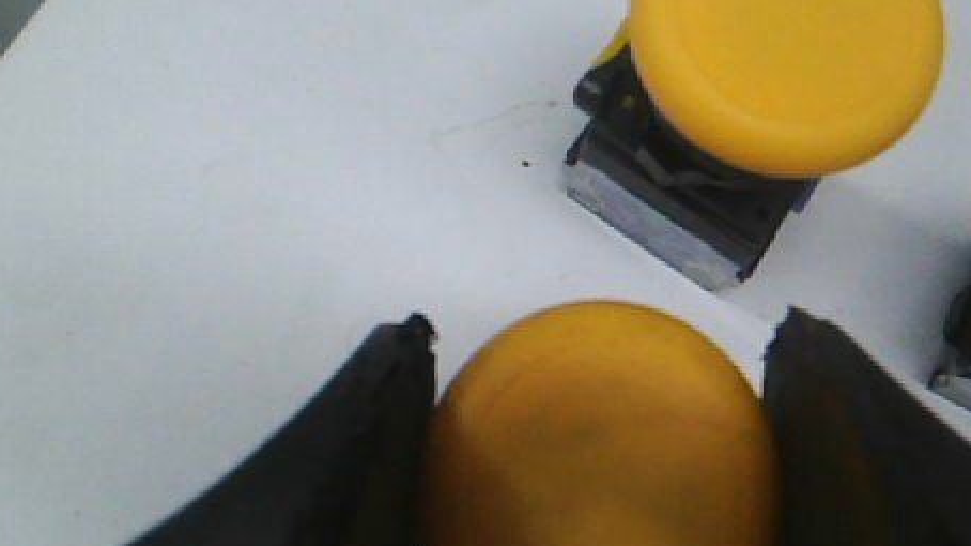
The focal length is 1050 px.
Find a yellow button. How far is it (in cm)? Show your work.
Pixel: (783, 24)
Endpoints: (629, 28), (942, 28)
Apparent size = 942 - 629 = 313 px
True size ~ 3.8 cm
Depth = focal length * true size / apparent size = 1050 * 3.8 / 313 = 12.7 cm
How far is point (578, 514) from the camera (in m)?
0.11
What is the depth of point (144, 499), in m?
0.17
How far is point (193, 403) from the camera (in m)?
0.18
